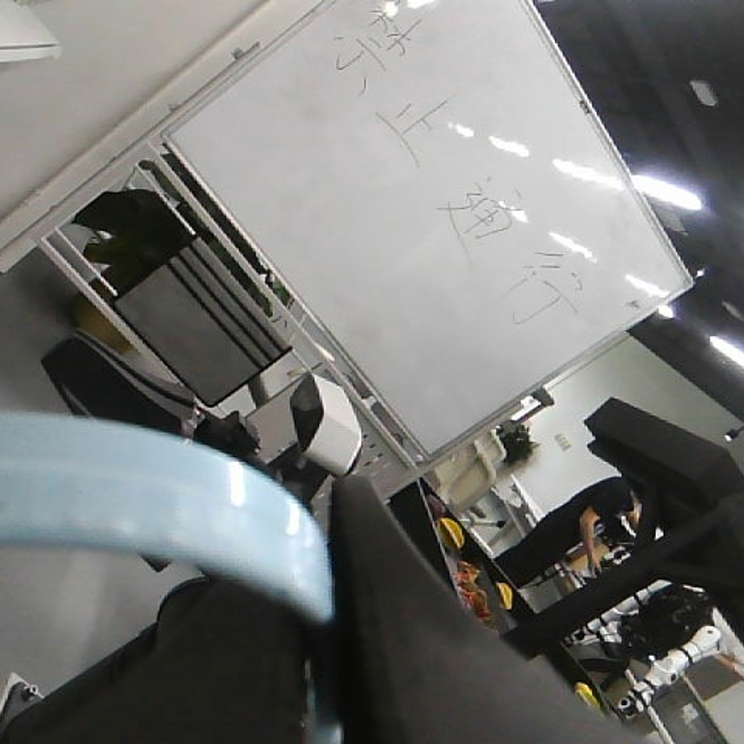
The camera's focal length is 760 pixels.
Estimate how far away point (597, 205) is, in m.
2.037
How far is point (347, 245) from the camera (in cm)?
198.7
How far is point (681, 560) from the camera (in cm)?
155.0
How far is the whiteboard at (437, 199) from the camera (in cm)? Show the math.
True span ≈ 87.9 cm
Opposite edges: (306, 306), (577, 87)
Span in pixels = sqrt((577 - 306)^2 + (306 - 87)^2) = 348 px
Depth = focal length * true span / span in pixels = 760 * 87.9 / 348 = 192.0 cm
